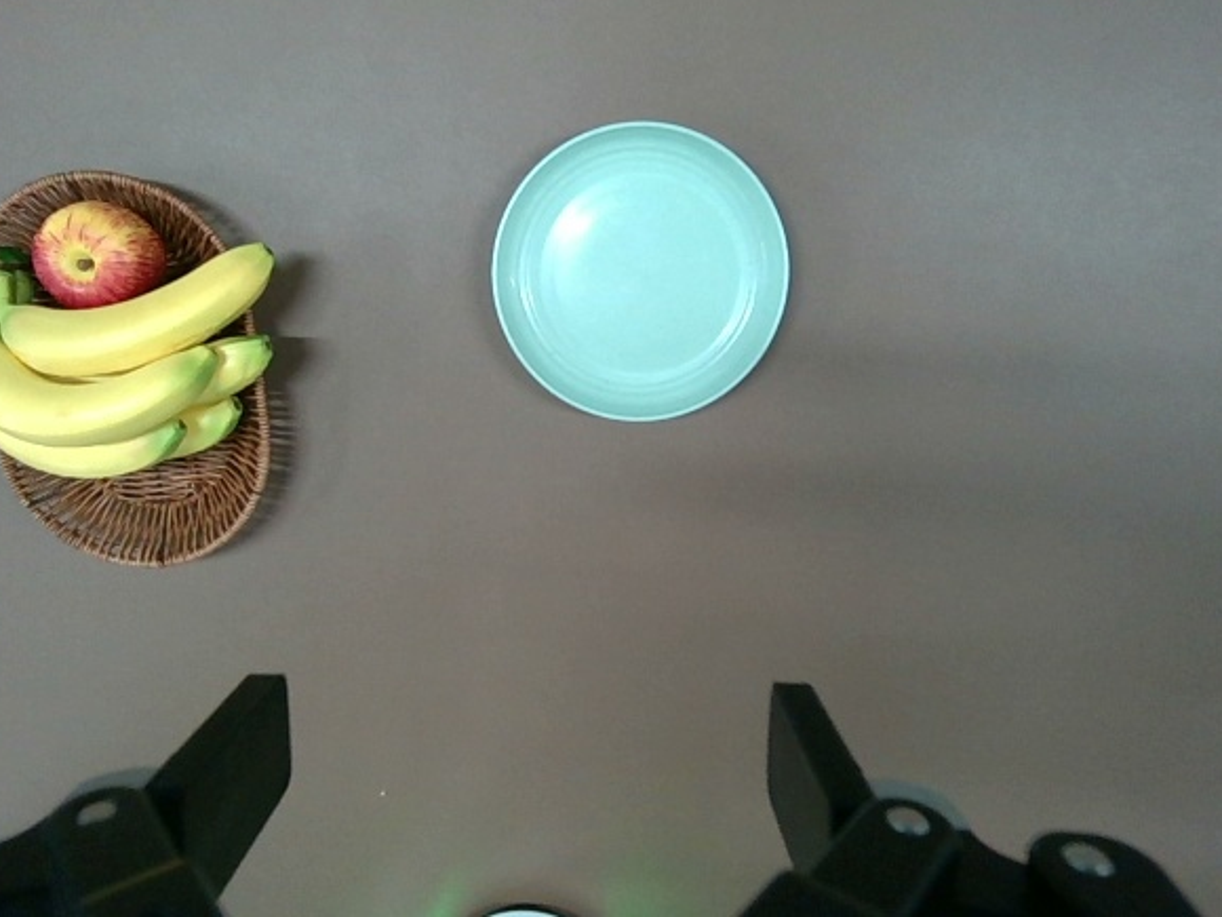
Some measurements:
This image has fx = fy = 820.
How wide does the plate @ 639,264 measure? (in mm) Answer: About 197 millimeters across.
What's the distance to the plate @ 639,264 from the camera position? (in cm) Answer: That's 56.5 centimeters.
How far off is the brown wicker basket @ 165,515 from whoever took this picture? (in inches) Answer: Maybe 24.0 inches.
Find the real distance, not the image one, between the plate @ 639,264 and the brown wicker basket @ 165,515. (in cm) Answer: Roughly 39.7 centimeters in a straight line.
